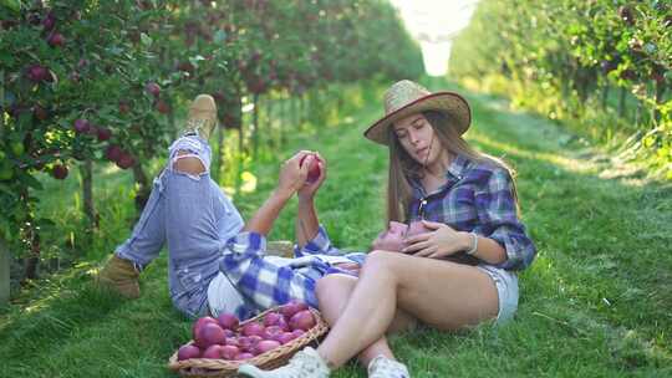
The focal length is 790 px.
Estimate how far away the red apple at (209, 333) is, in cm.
286.5
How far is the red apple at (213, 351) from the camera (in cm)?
280.3
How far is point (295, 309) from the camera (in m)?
3.154
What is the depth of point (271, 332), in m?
2.990
